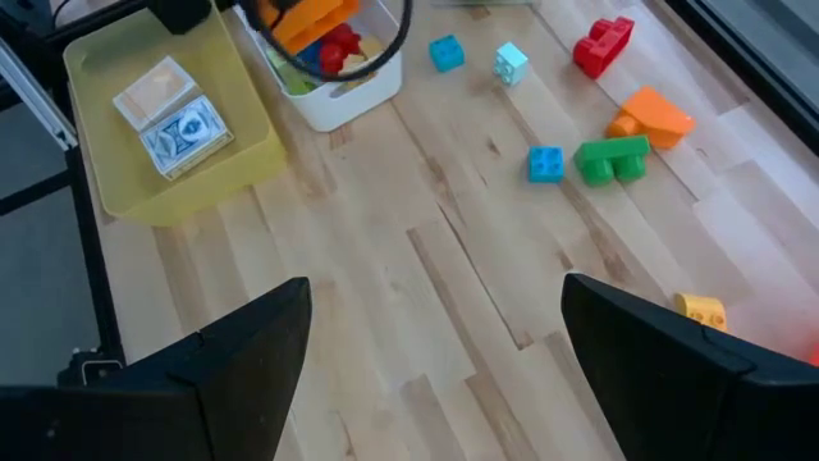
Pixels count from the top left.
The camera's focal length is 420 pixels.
Which side of the small yellow block at pixel [704, 309] is its far side from the gripper, right or left, as the camera sees it?
(1) right (2) left
=> 1
If a horizontal line sweeps down the photo from its top edge, which would it touch first, the small yellow block at pixel [704, 309] or the green block at pixel [609, 158]?
(1) the green block (2) the small yellow block
=> 1
Ranked by vertical place in the image, with rank 1 nearest the top edge, which of the green block at pixel [609, 158] or the small yellow block at pixel [704, 309] has the lower-numbered rank?
(1) the green block (2) the small yellow block
=> 1
